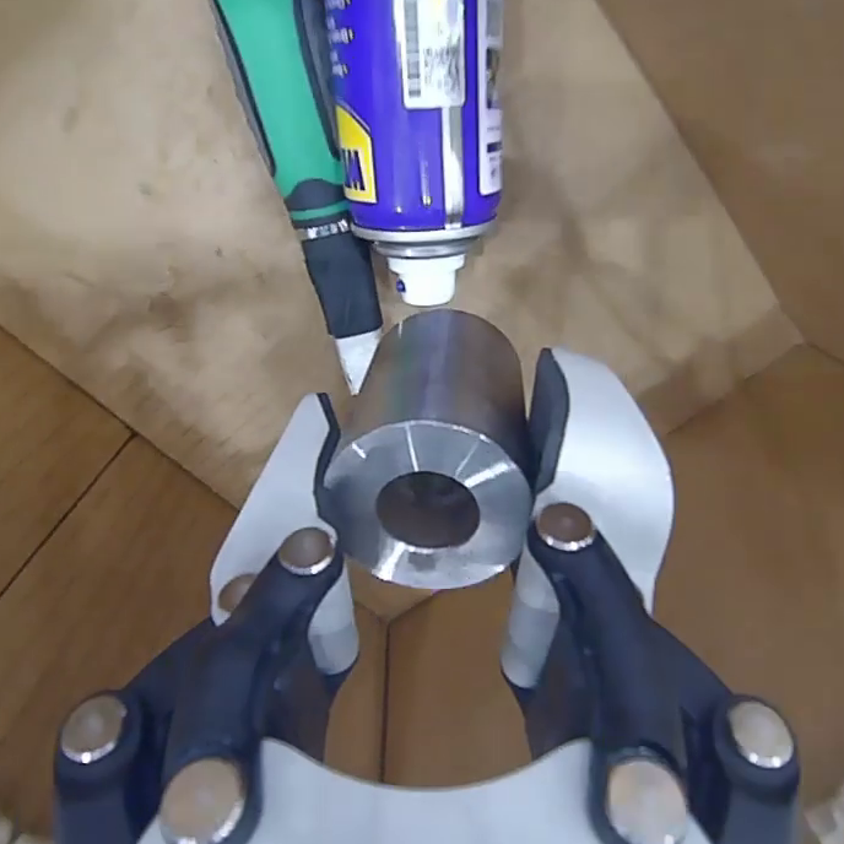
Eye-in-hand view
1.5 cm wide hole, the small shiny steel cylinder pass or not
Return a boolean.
false
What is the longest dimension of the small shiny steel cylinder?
about 5.7 cm
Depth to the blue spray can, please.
about 14.2 cm
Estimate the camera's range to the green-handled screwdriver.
about 15.9 cm
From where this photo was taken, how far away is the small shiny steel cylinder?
about 10.4 cm
